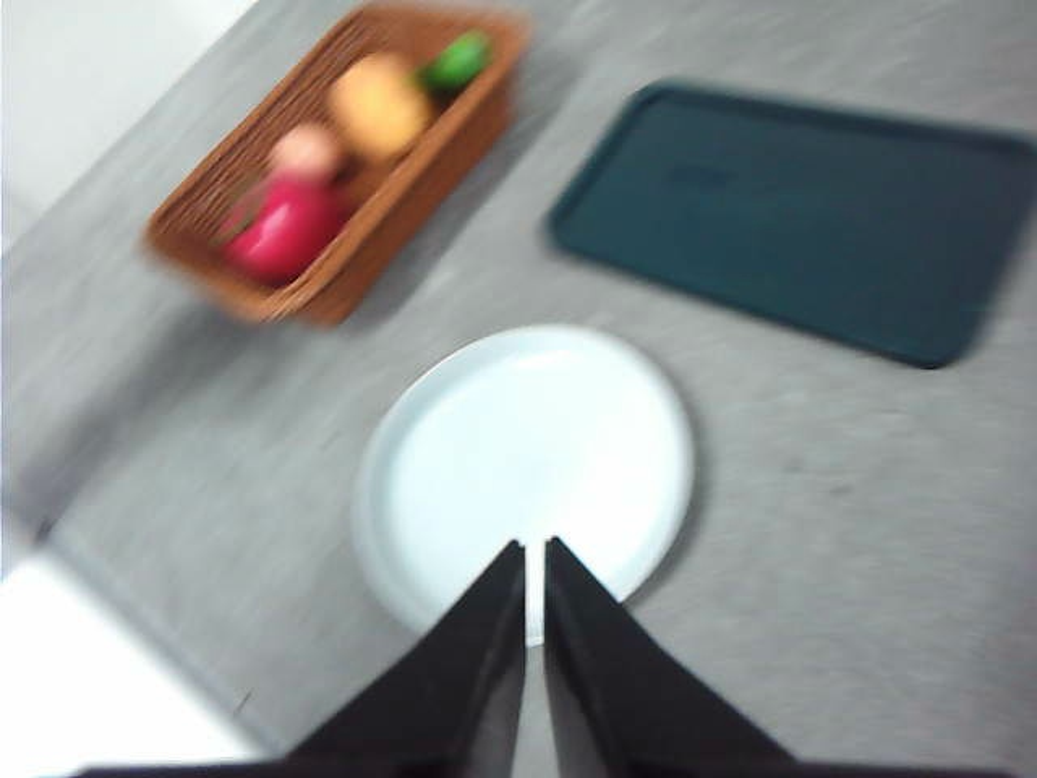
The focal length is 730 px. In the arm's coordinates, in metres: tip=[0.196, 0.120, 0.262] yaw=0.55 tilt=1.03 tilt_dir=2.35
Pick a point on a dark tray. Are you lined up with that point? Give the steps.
Dark tray: at (862, 230)
Going straight down, the gripper lands at: (728, 772)
Offset right in the picture ≈ 0.115 m
Offset up in the picture ≈ 0.267 m
Picture right, in the arm's axes = (cos(yaw), sin(yaw)) = (cos(0.55), sin(0.55)) = (0.853, 0.523)
Picture up, in the arm's axes = (-sin(yaw), cos(yaw)) = (-0.523, 0.853)
Move = offset right × picture right + offset up × picture up = 0.115 × (0.853, 0.523) + 0.267 × (-0.523, 0.853) = (-0.042, 0.288) m
New position = tip + move = (0.196, 0.120) + (-0.042, 0.288) = (0.154, 0.408) m
Length of the move = √((-0.042)² + 0.288²) = 0.291 m
Lined up (within 0.02 m)? 0.291 ≥ 0.02, so no
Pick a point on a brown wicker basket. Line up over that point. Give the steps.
Brown wicker basket: at (397, 195)
Going straight down, the gripper lands at: (728, 772)
Offset right in the picture ≈ -0.152 m
Offset up in the picture ≈ 0.329 m
Picture right, in the arm's axes = (cos(yaw), sin(yaw)) = (cos(0.55), sin(0.55)) = (0.853, 0.523)
Picture up, in the arm's axes = (-sin(yaw), cos(yaw)) = (-0.523, 0.853)
Move = offset right × picture right + offset up × picture up = -0.152 × (0.853, 0.523) + 0.329 × (-0.523, 0.853) = (-0.302, 0.201) m
New position = tip + move = (0.196, 0.120) + (-0.302, 0.201) = (-0.106, 0.321) m
Length of the move = √((-0.302)² + 0.201²) = 0.363 m
Lined up before the move (within 0.02 m)? 0.363 ≥ 0.02, so no
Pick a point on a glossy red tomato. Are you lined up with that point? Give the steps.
Glossy red tomato: at (279, 227)
Going straight down, the gripper lands at: (728, 772)
Offset right in the picture ≈ -0.241 m
Offset up in the picture ≈ 0.327 m
Picture right, in the arm's axes = (cos(yaw), sin(yaw)) = (cos(0.55), sin(0.55)) = (0.853, 0.523)
Picture up, in the arm's axes = (-sin(yaw), cos(yaw)) = (-0.523, 0.853)
Move = offset right × picture right + offset up × picture up = -0.241 × (0.853, 0.523) + 0.327 × (-0.523, 0.853) = (-0.377, 0.153) m
New position = tip + move = (0.196, 0.120) + (-0.377, 0.153) = (-0.181, 0.273) m
Length of the move = √((-0.377)² + 0.153²) = 0.407 m
Lined up (within 0.02 m)? 0.407 ≥ 0.02, so no
